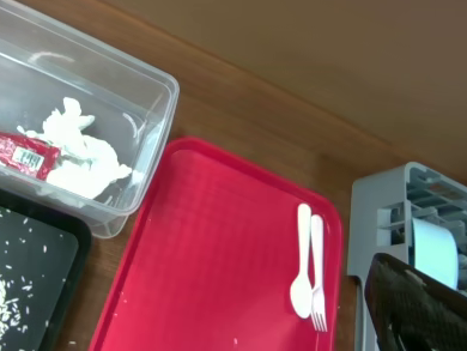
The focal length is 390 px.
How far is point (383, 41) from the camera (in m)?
0.553
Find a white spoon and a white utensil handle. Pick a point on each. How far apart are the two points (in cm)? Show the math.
White spoon: at (302, 295), depth ≈ 51.6 cm
White utensil handle: at (317, 224), depth ≈ 57.3 cm
Offset across the image ≈ 9.1 cm
Depth offset = 57.3 - 51.6 = 5.7 cm
Distance = √(offset across the image² + depth offset²) = √(9.1² + 5.7²) = 10.7 cm
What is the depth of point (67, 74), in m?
0.527
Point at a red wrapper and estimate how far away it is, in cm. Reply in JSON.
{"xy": [22, 152], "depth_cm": 44.3}
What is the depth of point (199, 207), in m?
0.528
